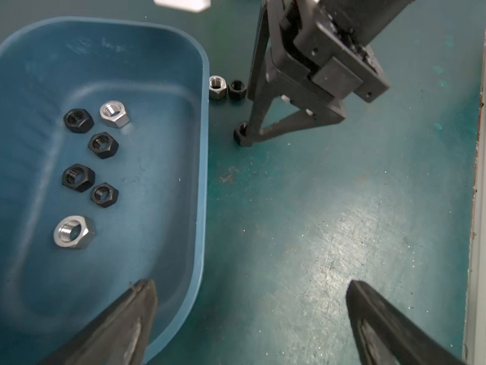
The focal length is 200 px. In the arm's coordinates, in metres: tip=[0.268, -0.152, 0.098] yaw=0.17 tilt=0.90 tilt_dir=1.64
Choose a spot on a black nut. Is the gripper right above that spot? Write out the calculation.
Black nut: at (103, 145)
Where the gripper would land: (239, 285)
Gap right in the image ≈ -0.136 m
Gap up in the image ≈ 0.116 m
Image right, in the arm's axes = (cos(yaw), sin(yaw)) = (cos(0.17), sin(0.17)) = (0.986, 0.169)
Image up, in the arm's axes = (-sin(yaw), cos(yaw)) = (-0.169, 0.986)
Move = gap right × image right + gap up × image up = -0.136 × (0.986, 0.169) + 0.116 × (-0.169, 0.986) = (-0.154, 0.091) m
Target = tip + move = (0.268, -0.152) + (-0.154, 0.091) = (0.114, -0.061) m
Length of the move = √((-0.154)² + 0.091²) = 0.179 m
Lined up (within 0.02 m)? 0.179 ≥ 0.02, so no
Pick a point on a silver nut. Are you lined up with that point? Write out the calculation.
Silver nut: at (65, 238)
Where the gripper would land: (239, 285)
Gap right in the image ≈ -0.142 m
Gap up in the image ≈ 0.031 m
Image right, in the arm's axes = (cos(yaw), sin(yaw)) = (cos(0.17), sin(0.17)) = (0.986, 0.169)
Image up, in the arm's axes = (-sin(yaw), cos(yaw)) = (-0.169, 0.986)
Move = gap right × image right + gap up × image up = -0.142 × (0.986, 0.169) + 0.031 × (-0.169, 0.986) = (-0.145, 0.007) m
Target = tip + move = (0.268, -0.152) + (-0.145, 0.007) = (0.123, -0.145) m
Length of the move = √((-0.145)² + 0.007²) = 0.145 m
Lined up (within 0.02 m)? 0.145 ≥ 0.02, so no
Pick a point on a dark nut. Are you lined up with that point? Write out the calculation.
Dark nut: at (103, 194)
Where the gripper would land: (239, 285)
Gap right in the image ≈ -0.124 m
Gap up in the image ≈ 0.069 m
Image right, in the arm's axes = (cos(yaw), sin(yaw)) = (cos(0.17), sin(0.17)) = (0.986, 0.169)
Image up, in the arm's axes = (-sin(yaw), cos(yaw)) = (-0.169, 0.986)
Move = gap right × image right + gap up × image up = -0.124 × (0.986, 0.169) + 0.069 × (-0.169, 0.986) = (-0.134, 0.047) m
Target = tip + move = (0.268, -0.152) + (-0.134, 0.047) = (0.134, -0.105) m
Length of the move = √((-0.134)² + 0.047²) = 0.142 m
Lined up (within 0.02 m)? 0.142 ≥ 0.02, so no
